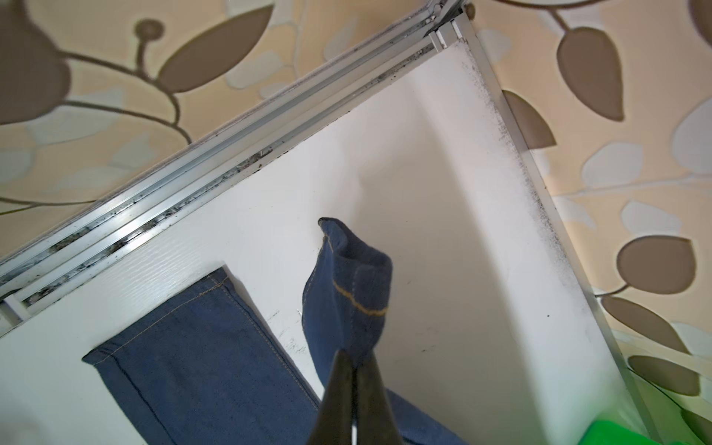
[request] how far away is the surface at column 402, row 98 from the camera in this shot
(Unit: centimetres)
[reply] approx. 33.4 centimetres
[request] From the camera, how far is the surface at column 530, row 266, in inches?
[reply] approx. 15.3 inches
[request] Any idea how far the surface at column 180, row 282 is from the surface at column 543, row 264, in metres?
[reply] approx. 0.512 metres
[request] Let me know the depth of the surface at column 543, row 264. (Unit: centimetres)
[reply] approx. 39.3 centimetres
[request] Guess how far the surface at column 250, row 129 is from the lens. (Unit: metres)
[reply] approx. 0.324 metres
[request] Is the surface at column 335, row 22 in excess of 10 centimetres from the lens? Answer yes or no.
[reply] yes
